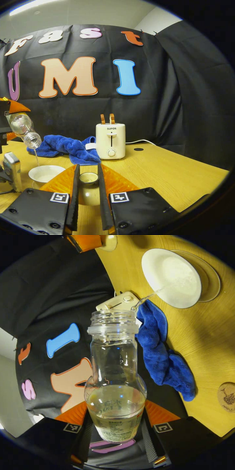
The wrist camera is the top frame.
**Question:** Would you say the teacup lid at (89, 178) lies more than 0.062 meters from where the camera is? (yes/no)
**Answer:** Yes.

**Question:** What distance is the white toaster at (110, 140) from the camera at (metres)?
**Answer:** 0.411 meters.

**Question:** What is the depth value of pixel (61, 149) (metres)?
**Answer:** 0.398 meters.

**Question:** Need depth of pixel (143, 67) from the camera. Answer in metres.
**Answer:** 0.711 meters.

